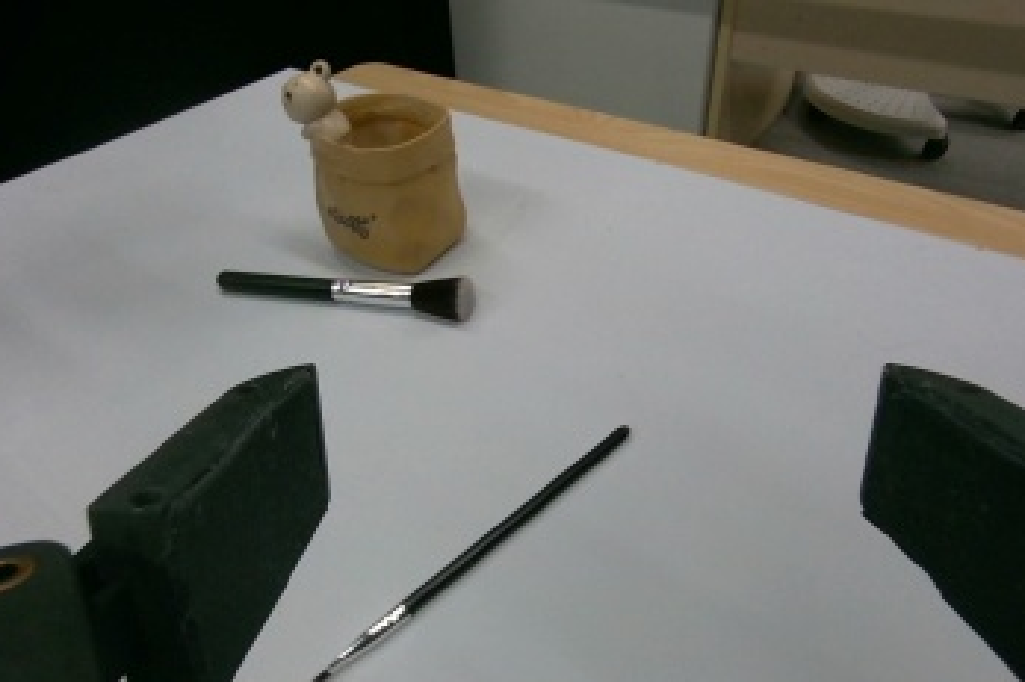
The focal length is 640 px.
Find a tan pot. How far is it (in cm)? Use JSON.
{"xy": [388, 175], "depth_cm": 32.1}
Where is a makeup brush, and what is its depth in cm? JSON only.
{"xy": [438, 299], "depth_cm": 32.6}
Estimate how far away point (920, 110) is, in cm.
162.1
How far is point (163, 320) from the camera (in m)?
0.345
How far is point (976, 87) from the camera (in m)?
1.185
